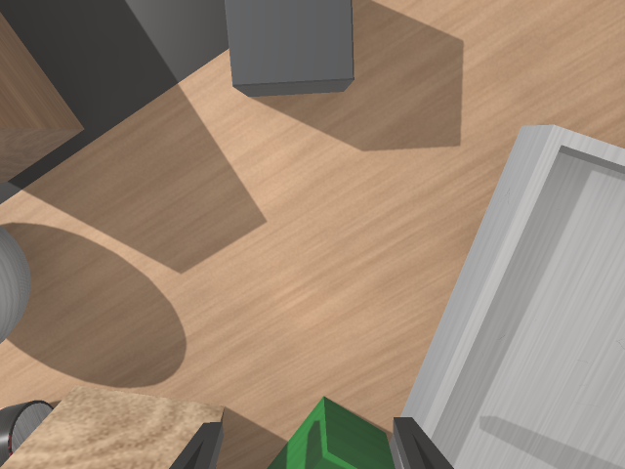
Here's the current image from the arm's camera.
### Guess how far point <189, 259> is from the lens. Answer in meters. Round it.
~0.12m

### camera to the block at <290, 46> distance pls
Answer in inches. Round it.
~3in

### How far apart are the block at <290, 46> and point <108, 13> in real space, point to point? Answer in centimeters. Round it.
~6cm

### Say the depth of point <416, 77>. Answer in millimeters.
~111mm

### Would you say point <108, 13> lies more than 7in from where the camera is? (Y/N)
N

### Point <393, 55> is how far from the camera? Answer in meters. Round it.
~0.11m

